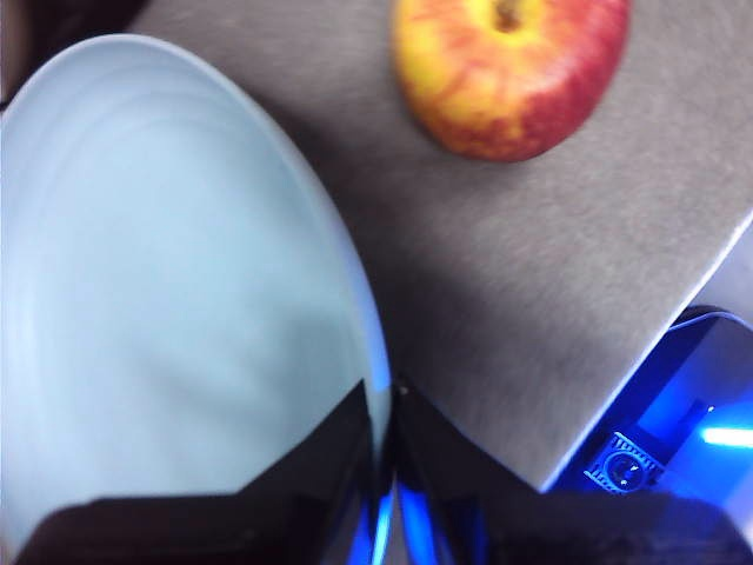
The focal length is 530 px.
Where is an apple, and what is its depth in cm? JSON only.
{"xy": [502, 77], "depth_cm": 14.2}
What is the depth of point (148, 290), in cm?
19.5
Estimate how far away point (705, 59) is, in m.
0.193
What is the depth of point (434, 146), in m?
0.211
